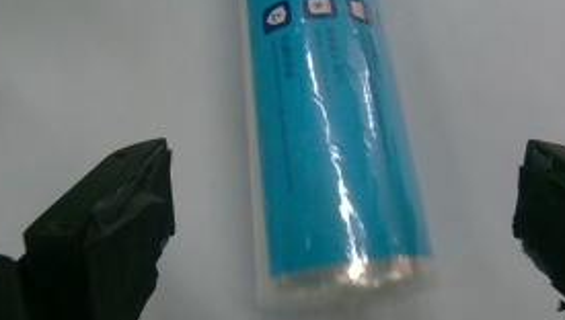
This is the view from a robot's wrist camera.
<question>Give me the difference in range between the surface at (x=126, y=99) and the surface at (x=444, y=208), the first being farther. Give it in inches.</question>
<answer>Around 1.3 inches deeper.</answer>
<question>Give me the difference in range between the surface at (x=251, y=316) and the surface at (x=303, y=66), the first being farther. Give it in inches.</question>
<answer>Around 0.9 inches deeper.</answer>
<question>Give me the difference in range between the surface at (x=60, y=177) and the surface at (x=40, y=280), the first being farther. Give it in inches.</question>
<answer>Around 5.4 inches deeper.</answer>
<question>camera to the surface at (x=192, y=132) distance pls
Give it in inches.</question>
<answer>I'd say 8.1 inches.</answer>
